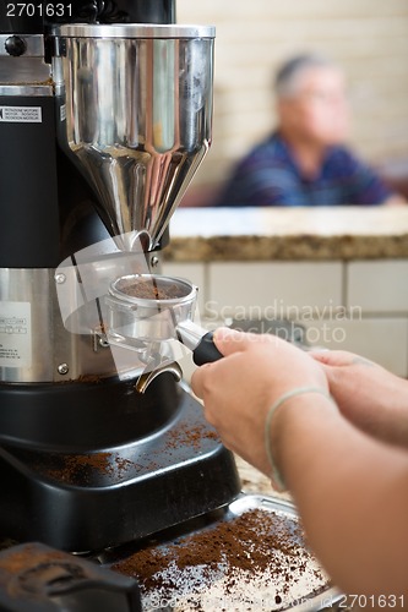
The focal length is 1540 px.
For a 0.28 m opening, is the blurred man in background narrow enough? No.
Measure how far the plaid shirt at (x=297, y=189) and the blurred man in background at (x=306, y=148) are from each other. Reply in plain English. Roughly 0.14 m in a straight line.
